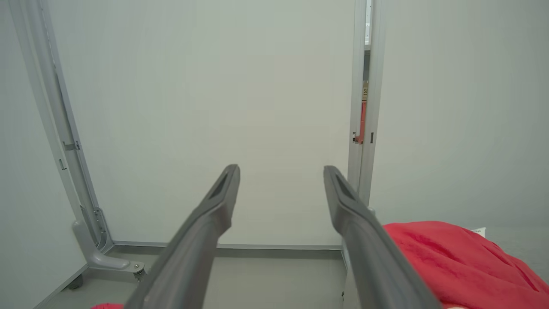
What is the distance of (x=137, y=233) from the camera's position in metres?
0.831

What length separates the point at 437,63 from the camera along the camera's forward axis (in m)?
0.583

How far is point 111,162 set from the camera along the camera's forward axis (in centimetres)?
75.8

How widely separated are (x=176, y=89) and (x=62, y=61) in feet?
1.348

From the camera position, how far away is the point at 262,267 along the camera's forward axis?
0.787 m

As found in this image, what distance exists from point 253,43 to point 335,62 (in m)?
0.248

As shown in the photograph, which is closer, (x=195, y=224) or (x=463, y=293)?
(x=195, y=224)

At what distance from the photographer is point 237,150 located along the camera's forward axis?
0.707m

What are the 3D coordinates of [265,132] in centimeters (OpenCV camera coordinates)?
(-2.8, -6.7, 68.4)

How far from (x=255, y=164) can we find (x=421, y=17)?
64.2 cm

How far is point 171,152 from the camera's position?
729 mm

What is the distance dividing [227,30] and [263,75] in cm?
16.7

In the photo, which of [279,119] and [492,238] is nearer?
[492,238]

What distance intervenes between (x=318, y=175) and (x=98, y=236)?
0.894m

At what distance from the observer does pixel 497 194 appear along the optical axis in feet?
2.149

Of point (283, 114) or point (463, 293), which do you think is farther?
point (283, 114)

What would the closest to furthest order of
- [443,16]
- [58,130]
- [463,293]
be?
[463,293] < [443,16] < [58,130]

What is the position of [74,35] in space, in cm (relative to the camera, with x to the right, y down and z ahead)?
(-64.9, -38.2, 64.8)

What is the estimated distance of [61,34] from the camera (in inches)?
25.48

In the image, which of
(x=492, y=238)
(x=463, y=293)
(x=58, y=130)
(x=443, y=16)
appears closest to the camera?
(x=463, y=293)

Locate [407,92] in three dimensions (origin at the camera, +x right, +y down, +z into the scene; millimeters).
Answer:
(391, -180, 611)

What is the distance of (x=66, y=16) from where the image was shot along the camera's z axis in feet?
2.071

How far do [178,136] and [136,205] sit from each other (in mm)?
339
